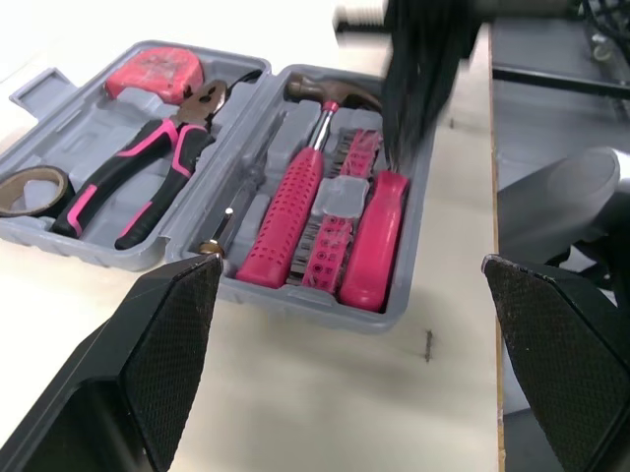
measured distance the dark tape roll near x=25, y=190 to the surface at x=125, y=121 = 7.7 cm.
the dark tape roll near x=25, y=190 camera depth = 22.2 cm.
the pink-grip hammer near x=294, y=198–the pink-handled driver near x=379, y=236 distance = 5.2 cm.
